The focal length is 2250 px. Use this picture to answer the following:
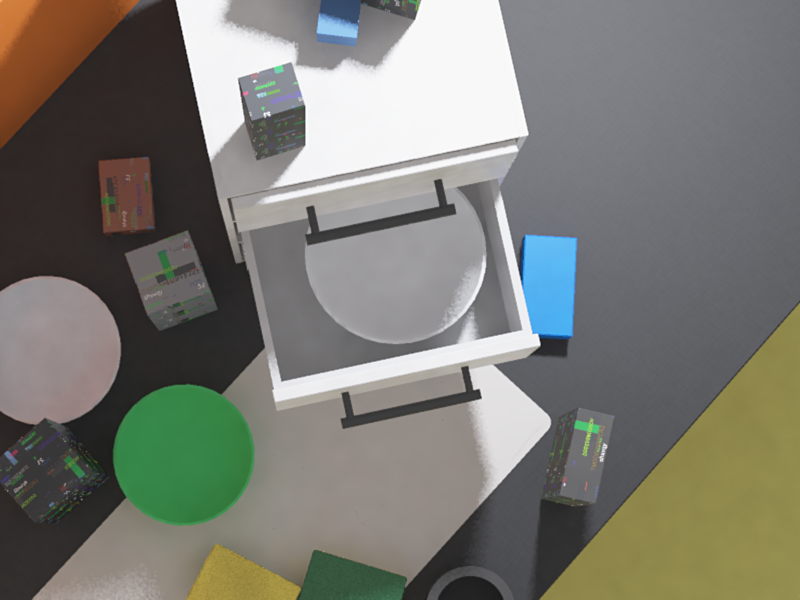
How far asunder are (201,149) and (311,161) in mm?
503

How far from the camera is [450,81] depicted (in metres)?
2.023

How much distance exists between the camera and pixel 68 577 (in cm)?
243.6

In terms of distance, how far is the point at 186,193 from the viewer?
2.486m

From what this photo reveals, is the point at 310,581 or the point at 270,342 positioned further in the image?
the point at 310,581

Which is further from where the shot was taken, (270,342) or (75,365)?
(75,365)

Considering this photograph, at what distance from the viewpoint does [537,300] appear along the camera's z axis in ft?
8.046

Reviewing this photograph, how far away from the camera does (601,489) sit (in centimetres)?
247.0

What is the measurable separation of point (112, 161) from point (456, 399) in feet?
1.652

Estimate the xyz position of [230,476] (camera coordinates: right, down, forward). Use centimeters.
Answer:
(-18.4, 19.2, 244.2)

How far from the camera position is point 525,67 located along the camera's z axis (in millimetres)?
2515

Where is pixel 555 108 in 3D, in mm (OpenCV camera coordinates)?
(174, -214, 2512)

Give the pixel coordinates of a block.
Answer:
(549, 284)

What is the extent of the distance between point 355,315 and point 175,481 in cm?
31.5

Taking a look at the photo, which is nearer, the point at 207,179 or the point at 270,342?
the point at 270,342

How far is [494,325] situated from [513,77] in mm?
369

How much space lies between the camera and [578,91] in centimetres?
251.5

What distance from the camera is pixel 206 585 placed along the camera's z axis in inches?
94.58
